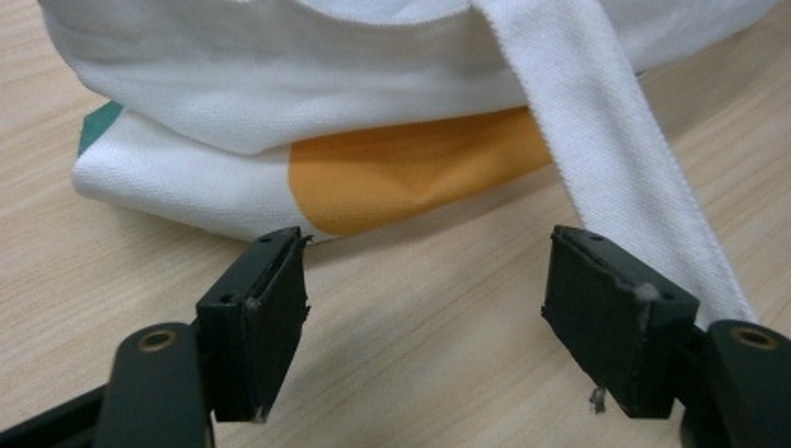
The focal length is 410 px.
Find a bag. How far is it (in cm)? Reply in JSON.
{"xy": [319, 116], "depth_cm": 12.1}
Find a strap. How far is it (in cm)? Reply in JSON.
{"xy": [629, 191], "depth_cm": 9.6}
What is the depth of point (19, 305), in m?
0.128
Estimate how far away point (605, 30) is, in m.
0.091
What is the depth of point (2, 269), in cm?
13.2
